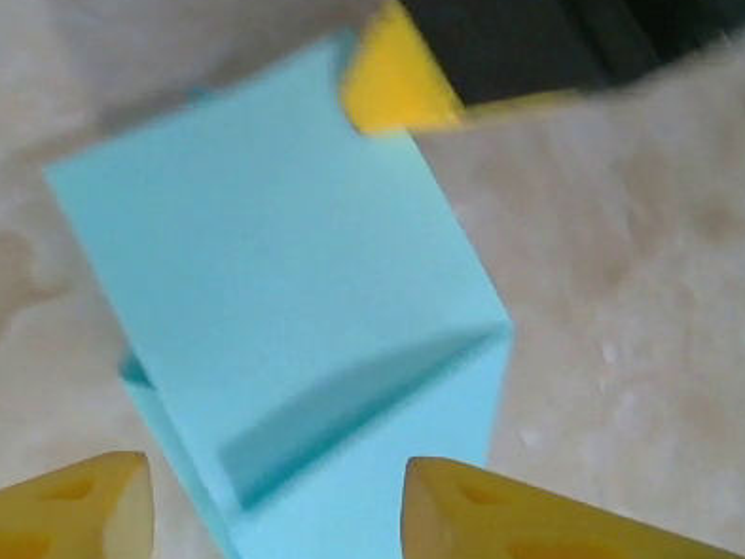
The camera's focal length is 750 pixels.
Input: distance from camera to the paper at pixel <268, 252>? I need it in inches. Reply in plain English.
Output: The depth is 8.1 inches.
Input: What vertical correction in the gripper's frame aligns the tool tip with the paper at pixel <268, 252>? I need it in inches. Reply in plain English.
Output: It's 1.0 inches down in the gripper's frame.
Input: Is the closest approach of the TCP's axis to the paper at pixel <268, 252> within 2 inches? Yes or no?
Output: Yes.
